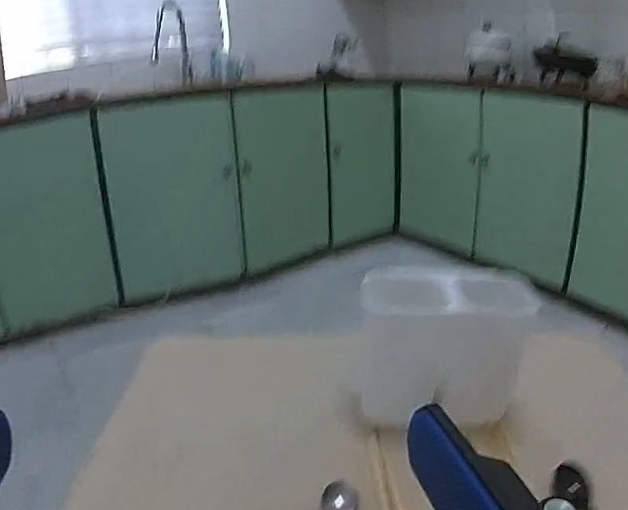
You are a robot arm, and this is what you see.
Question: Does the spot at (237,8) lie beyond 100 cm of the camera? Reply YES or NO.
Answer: YES

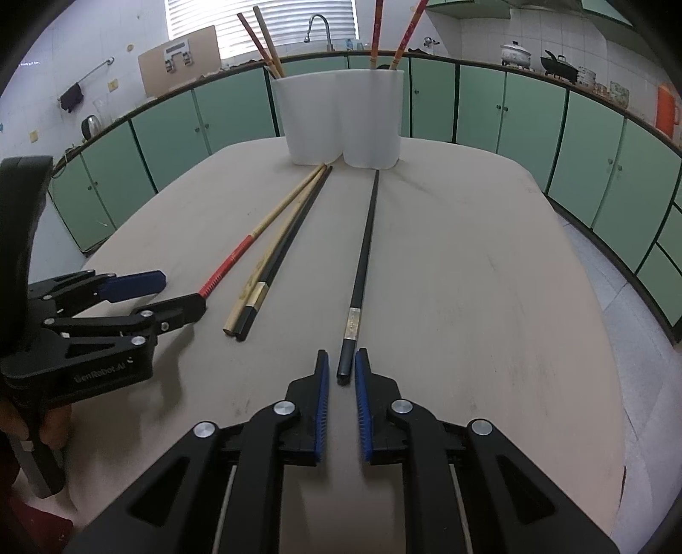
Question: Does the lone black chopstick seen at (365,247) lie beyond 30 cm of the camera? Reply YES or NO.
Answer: NO

